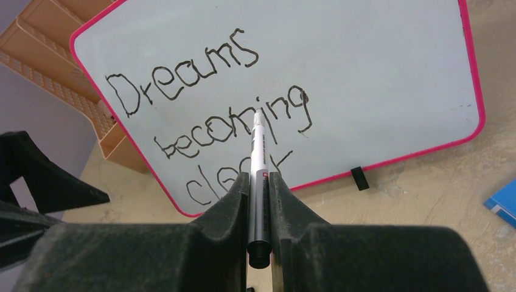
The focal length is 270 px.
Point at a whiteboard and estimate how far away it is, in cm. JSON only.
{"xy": [355, 72], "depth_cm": 27.8}
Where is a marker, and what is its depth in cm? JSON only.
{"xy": [258, 246], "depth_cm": 9.9}
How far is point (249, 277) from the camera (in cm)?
36.7
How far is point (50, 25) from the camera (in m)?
0.584
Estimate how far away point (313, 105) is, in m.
0.302
